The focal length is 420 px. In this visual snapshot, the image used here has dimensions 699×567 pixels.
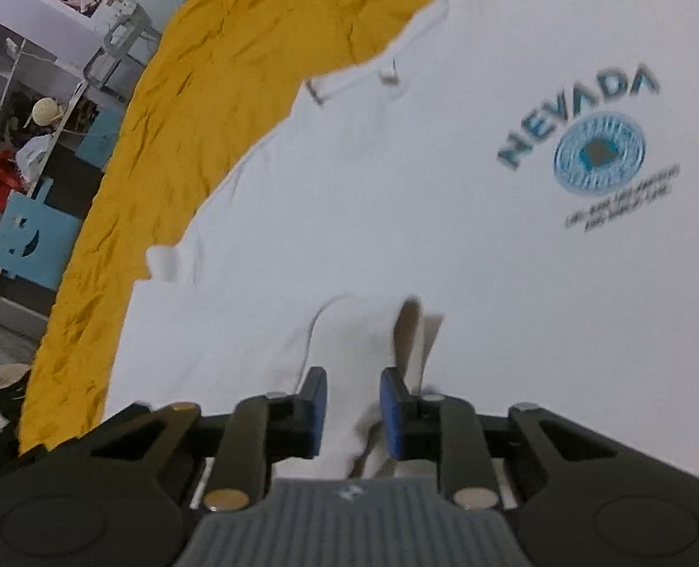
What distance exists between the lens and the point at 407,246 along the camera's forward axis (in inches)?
9.05

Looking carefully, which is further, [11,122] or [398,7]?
[11,122]

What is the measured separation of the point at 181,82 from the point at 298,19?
19.40 inches

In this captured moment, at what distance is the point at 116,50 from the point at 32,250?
1022mm

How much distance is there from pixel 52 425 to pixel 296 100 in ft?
2.090

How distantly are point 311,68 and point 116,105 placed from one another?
1723 mm

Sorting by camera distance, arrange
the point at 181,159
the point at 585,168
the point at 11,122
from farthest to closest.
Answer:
the point at 11,122 > the point at 181,159 > the point at 585,168

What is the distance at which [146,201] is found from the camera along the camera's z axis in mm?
634

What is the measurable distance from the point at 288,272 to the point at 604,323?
205mm

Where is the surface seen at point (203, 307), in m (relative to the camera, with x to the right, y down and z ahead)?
(-0.124, 0.021, 0.348)

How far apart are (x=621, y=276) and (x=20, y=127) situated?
125.16 inches

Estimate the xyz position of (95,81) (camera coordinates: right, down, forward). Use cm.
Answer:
(-115.4, -91.4, 153.7)

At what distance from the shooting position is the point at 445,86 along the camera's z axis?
0.861ft

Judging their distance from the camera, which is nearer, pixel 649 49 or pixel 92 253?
pixel 649 49

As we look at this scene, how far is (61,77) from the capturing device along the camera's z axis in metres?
1.709

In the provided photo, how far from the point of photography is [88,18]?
1.589m

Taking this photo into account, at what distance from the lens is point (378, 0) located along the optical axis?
1.297ft

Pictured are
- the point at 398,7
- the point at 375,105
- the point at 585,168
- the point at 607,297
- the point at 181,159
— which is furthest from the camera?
the point at 181,159

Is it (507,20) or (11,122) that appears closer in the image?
(507,20)

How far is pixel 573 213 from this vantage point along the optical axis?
0.553 feet

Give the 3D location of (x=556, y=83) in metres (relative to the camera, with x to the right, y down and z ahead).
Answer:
(0.116, -0.112, 0.201)

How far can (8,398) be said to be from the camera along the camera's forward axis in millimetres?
1621

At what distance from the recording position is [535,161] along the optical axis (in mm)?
195
